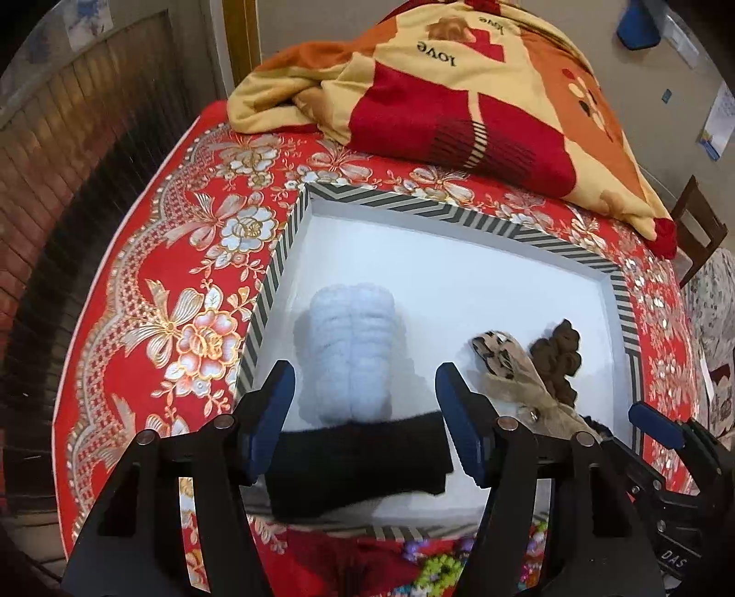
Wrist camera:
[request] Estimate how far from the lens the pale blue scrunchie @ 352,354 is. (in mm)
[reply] Somewhere near 147 millimetres.
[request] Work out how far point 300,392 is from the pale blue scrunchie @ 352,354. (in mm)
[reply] Somewhere around 53 millimetres.
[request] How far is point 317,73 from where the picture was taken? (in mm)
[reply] It's about 251 millimetres away.
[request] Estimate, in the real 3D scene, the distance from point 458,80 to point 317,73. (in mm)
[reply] Around 173 millimetres.
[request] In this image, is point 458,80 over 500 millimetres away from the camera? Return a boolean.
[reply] false
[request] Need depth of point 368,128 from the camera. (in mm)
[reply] I'd estimate 251 millimetres.
